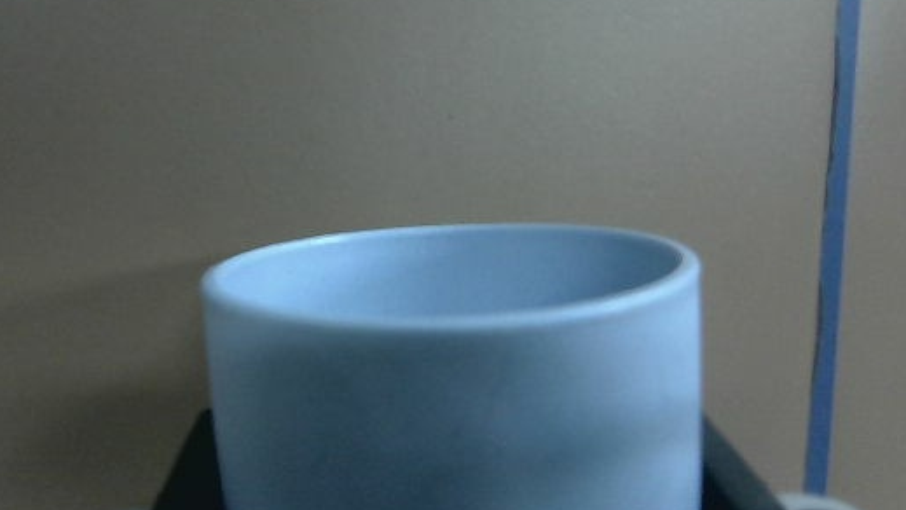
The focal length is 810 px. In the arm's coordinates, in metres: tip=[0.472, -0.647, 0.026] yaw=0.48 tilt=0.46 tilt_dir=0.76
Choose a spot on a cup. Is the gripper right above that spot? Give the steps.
Cup: at (437, 393)
Spot straight below the gripper: (392, 403)
Offset right in the image ≈ -0.029 m, after correcting for the viewing angle (in raw pixels, the point is right of the landing spot)
Offset up in the image ≈ 0.026 m
Image right, in the arm's axes = (cos(yaw), sin(yaw)) = (cos(0.48), sin(0.48)) = (0.887, 0.462)
Image up, in the arm's axes = (-sin(yaw), cos(yaw)) = (-0.462, 0.887)
Move = offset right × image right + offset up × image up = -0.029 × (0.887, 0.462) + 0.026 × (-0.462, 0.887) = (-0.038, 0.010) m
Goal = tip + move = (0.472, -0.647) + (-0.038, 0.010) = (0.434, -0.637) m
Distance to move = √((-0.038)² + 0.010²) = 0.039 m
Lined up (within 0.02 m)? 0.039 ≥ 0.02, so no
